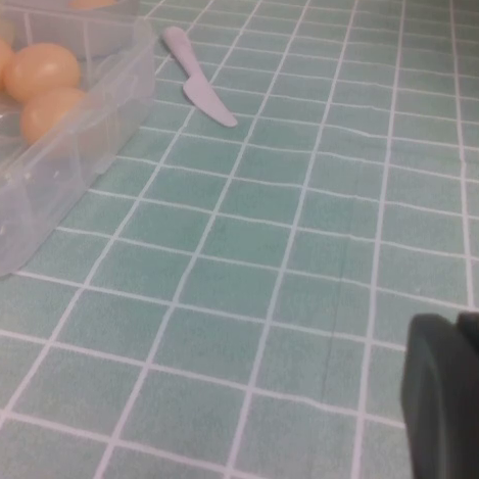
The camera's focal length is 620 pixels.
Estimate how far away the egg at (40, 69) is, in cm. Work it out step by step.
Actual span ~ 5.3 cm
Opposite edges: (4, 81), (76, 58)
Span in the image = sqrt((76 - 4)**2 + (81 - 58)**2) = 76 px
Depth = focal length * actual span / span in the image = 620 * 5.3 / 76 = 43.2 cm
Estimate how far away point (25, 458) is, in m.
0.243
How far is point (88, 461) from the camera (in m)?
0.242
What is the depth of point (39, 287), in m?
0.315
